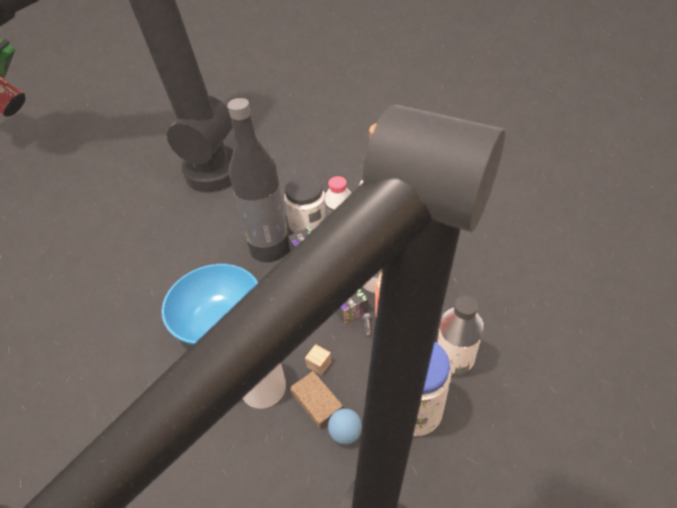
> How far do you reckon the bottle seen at (x=256, y=189) is from the jar seen at (x=305, y=202)?
Roughly 12.2cm
> Depth of the box seen at (x=315, y=399) from the viewer?
Roughly 73.0cm
> Estimate, in the real 3D scene, the distance from the box seen at (x=315, y=399) to the point at (x=206, y=169).
Roughly 55.7cm
> Looking at this photo, what's the depth of the bottle seen at (x=256, y=189)?
Roughly 81.0cm
